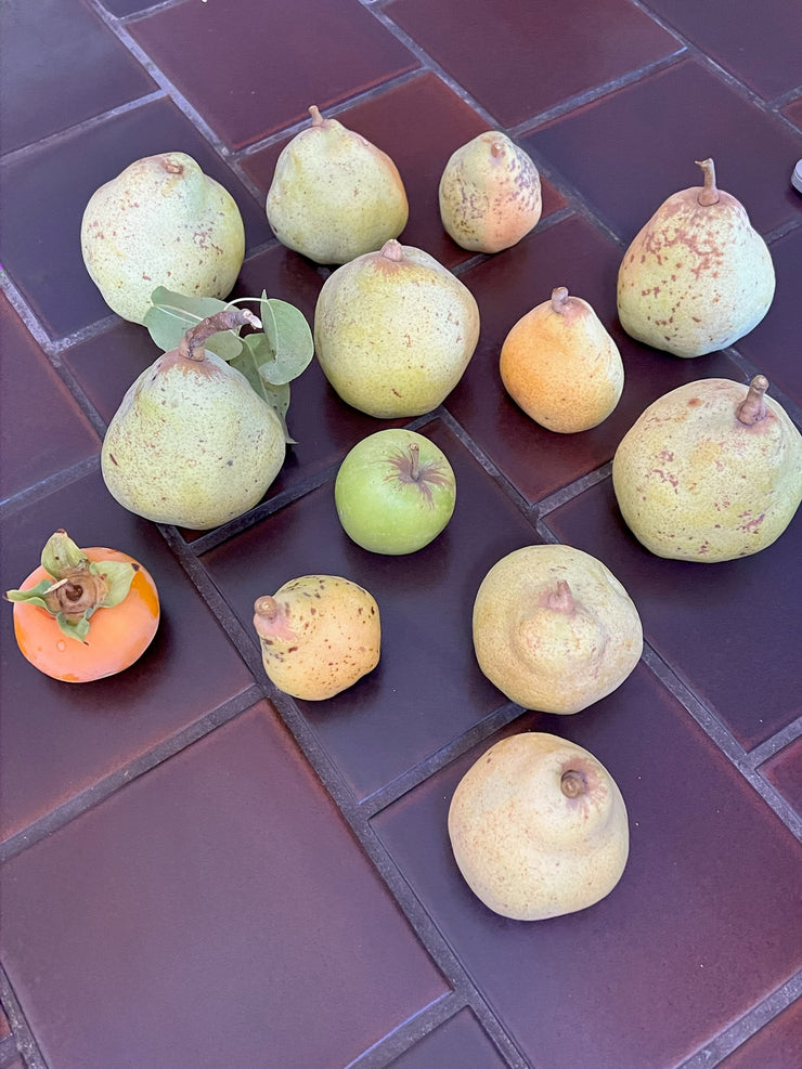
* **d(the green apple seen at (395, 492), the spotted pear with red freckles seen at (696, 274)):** 0.200 m.
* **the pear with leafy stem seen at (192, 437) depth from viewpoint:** 0.639 m.
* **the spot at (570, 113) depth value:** 0.876 m.
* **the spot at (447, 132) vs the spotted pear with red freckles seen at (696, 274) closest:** The spotted pear with red freckles seen at (696, 274).
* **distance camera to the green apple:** 0.655 m.
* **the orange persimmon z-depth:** 0.634 m.
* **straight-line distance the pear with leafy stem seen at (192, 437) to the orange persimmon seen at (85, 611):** 0.094 m.
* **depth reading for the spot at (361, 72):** 0.899 m.
